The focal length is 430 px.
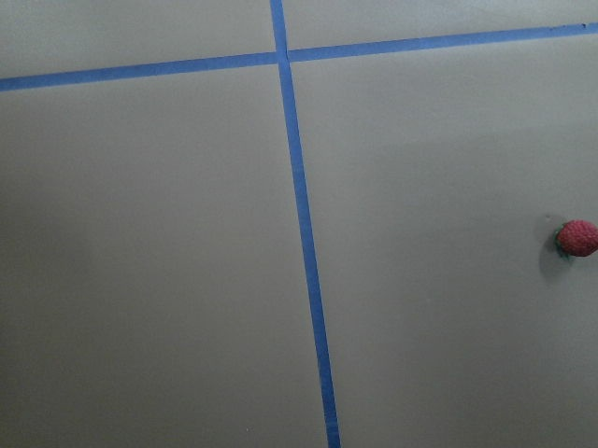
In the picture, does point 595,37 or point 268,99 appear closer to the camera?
point 268,99

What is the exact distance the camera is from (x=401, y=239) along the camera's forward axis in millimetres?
355

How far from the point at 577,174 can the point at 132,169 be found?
1.211 ft

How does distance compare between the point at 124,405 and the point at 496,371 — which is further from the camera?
the point at 496,371

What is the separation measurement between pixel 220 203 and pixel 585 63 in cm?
33.3

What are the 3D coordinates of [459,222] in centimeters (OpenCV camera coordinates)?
(13.2, -0.3, 36.0)

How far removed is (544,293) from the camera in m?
0.364

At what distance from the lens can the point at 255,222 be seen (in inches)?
13.63

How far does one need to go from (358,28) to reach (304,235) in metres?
0.176

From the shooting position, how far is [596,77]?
1.223 feet

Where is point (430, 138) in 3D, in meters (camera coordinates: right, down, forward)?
(0.108, -0.073, 0.359)

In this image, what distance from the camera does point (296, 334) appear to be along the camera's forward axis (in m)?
0.347

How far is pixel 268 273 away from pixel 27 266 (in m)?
0.184

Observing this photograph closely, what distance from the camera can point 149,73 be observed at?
1.124 feet

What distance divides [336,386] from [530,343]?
166 millimetres

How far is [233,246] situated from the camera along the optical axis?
0.344 meters

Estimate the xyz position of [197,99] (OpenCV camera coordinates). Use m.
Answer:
(-0.081, -0.101, 0.345)

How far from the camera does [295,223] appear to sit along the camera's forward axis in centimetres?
34.9

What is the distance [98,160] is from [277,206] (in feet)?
0.470

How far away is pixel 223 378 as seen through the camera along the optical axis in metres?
0.341
